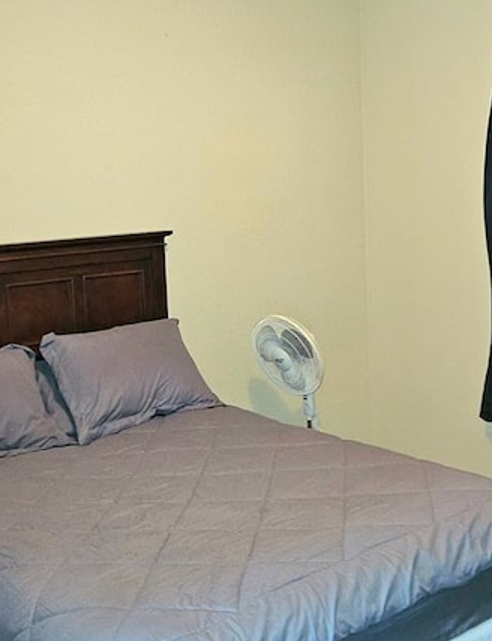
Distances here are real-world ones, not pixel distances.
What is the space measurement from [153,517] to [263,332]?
1523 millimetres

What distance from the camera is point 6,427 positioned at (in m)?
3.14

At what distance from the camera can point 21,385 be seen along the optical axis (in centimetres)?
327

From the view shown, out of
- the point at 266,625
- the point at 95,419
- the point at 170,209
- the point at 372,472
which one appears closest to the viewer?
the point at 266,625

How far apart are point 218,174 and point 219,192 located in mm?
78

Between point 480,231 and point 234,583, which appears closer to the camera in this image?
point 234,583

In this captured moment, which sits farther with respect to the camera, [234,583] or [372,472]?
[372,472]

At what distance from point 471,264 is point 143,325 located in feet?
5.09

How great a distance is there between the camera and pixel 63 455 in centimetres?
311

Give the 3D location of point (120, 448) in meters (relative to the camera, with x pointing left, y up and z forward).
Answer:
(0.42, -0.43, 3.18)

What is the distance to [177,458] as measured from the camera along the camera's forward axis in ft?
9.93

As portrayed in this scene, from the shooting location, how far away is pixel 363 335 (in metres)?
4.82

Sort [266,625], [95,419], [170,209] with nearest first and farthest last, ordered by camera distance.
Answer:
[266,625]
[95,419]
[170,209]

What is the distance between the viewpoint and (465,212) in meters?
4.32

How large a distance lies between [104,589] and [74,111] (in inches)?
87.0

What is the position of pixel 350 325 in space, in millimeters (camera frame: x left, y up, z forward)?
(-513, -23, 4761)

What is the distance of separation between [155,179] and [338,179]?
1.05 meters

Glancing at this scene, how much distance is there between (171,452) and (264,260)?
59.8 inches

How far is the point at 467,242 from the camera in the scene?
171 inches

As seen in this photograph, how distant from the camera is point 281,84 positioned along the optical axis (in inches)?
172

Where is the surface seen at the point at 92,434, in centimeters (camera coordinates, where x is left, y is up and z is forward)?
(53, -40, 329)

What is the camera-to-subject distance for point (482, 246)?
14.0 ft

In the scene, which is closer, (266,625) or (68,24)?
(266,625)
